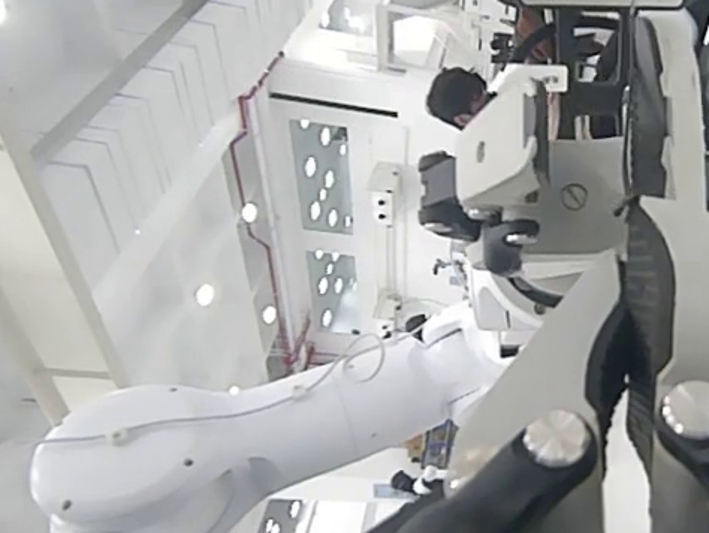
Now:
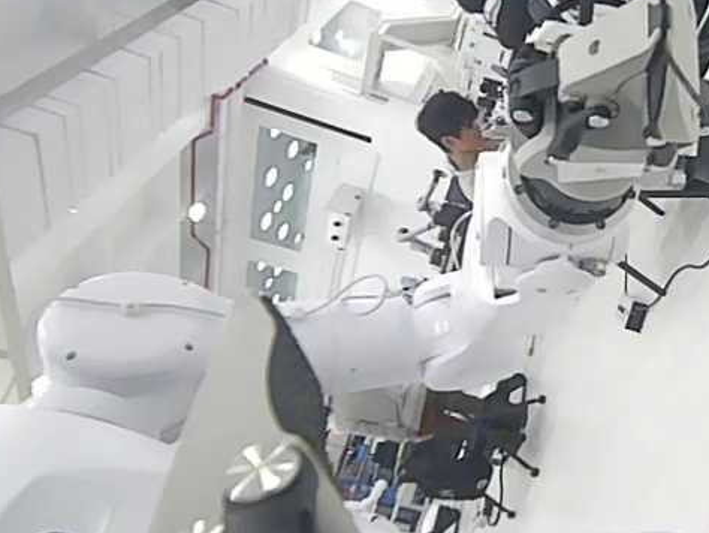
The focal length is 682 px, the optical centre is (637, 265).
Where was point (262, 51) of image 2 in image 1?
[276, 44]
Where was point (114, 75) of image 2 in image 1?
[142, 96]
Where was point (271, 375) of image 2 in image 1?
moved
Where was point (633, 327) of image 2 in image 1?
hidden
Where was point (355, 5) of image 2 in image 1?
out of view
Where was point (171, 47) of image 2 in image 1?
[189, 57]
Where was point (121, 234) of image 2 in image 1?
[184, 247]
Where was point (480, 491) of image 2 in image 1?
hidden
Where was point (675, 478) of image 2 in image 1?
out of view
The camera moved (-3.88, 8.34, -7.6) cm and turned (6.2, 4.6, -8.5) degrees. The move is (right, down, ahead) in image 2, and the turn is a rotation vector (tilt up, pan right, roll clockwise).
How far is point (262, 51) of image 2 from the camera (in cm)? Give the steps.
In image 1: (276, 44)
Lens distortion: too large to triangulate
Depth ~ 527.2 cm
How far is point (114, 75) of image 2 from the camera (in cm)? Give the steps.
In image 1: (142, 96)
Lens distortion: too large to triangulate
Depth ~ 419.3 cm
